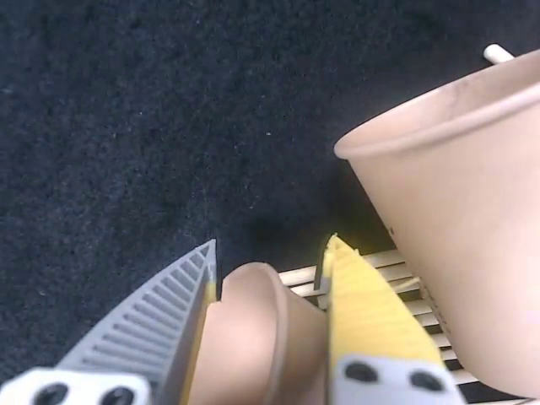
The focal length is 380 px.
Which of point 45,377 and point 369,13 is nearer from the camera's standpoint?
point 45,377

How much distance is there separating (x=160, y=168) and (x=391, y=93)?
90 millimetres

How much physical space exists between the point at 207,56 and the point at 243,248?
2.81 inches

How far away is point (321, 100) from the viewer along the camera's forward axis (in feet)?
0.467

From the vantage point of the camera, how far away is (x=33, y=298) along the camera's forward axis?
0.142 metres

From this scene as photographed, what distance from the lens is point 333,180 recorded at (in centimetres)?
14.7

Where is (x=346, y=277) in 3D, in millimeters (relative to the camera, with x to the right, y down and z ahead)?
(24, 23, 109)

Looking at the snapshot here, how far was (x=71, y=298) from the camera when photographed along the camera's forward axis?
144 mm

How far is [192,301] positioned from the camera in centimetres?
10.0

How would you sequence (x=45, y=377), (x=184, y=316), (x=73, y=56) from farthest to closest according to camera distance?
(x=73, y=56), (x=184, y=316), (x=45, y=377)

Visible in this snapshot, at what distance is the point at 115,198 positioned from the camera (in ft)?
0.458

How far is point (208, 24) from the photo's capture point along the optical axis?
134 mm

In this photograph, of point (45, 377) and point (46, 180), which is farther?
point (46, 180)

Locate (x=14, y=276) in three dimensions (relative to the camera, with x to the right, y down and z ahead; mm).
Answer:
(-90, 29, 141)

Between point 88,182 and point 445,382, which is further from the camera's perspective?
point 88,182

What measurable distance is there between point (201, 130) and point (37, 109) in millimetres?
56

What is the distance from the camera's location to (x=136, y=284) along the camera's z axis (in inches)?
5.71

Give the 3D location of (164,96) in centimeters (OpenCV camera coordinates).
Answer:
(-3.4, -3.6, 13.6)

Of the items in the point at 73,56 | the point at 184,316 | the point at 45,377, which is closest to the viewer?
the point at 45,377

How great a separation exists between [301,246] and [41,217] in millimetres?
96

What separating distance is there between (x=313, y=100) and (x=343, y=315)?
3.16 inches

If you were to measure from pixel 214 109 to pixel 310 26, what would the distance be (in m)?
0.045

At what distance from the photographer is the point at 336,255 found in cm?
11.9
